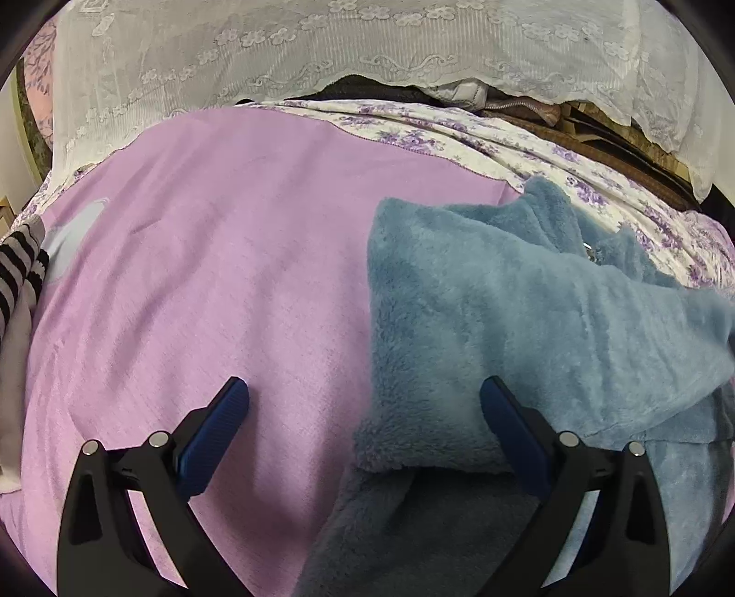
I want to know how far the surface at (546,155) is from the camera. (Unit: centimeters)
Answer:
25.8cm.
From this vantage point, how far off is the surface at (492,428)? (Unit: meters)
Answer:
0.091m.
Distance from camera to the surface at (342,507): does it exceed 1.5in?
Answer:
Yes.
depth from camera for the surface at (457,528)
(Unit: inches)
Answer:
2.9in.
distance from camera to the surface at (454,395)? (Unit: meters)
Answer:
0.101m.
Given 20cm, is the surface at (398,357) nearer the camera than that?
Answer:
Yes.
